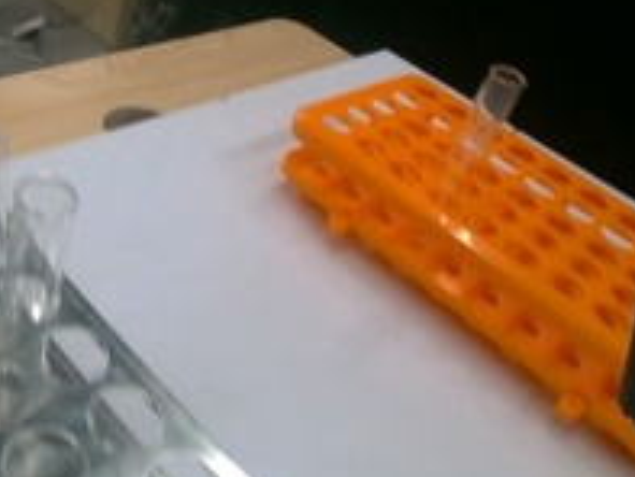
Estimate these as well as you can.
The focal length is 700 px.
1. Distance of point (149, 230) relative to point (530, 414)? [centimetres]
19.4
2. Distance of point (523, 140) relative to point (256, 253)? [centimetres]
17.6
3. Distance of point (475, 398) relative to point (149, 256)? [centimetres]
16.0
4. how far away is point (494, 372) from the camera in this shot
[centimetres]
34.1
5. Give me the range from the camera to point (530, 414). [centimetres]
32.8
